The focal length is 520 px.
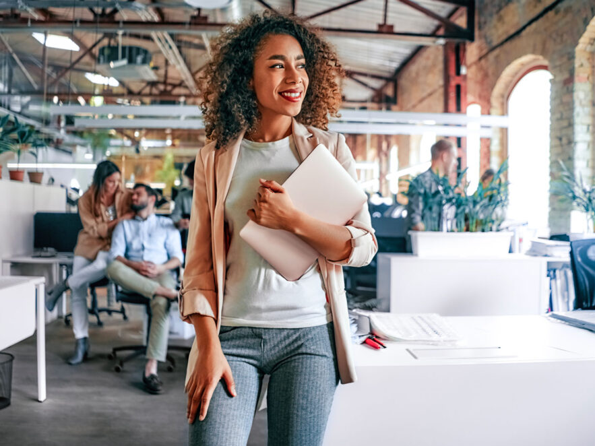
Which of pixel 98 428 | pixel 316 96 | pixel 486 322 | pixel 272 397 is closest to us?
pixel 272 397

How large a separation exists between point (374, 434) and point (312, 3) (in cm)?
901

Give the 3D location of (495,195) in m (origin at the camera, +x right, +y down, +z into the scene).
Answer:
(1.02, -0.14, 2.67)

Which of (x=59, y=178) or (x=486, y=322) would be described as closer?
(x=486, y=322)

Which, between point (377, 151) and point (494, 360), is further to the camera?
point (377, 151)

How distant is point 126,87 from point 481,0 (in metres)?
9.92

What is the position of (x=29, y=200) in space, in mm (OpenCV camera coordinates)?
(-2540, -214, 4959)

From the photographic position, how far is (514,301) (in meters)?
2.90

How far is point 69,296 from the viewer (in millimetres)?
6521

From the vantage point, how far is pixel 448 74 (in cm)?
906

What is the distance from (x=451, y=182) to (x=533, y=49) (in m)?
4.75

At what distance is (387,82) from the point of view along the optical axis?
1356 cm

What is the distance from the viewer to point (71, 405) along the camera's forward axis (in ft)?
10.0

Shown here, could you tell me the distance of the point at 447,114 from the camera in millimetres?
7462

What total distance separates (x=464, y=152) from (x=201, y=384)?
8529 millimetres

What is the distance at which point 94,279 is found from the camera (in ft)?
13.5

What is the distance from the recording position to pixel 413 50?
1107cm

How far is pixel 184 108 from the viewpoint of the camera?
7354mm

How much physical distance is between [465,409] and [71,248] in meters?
4.56

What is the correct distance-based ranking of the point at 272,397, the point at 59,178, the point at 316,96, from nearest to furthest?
the point at 272,397 → the point at 316,96 → the point at 59,178

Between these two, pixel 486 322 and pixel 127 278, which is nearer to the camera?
pixel 486 322

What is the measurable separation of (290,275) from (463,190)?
6.28 ft

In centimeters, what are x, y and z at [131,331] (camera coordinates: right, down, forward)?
(-157, 102, 494)
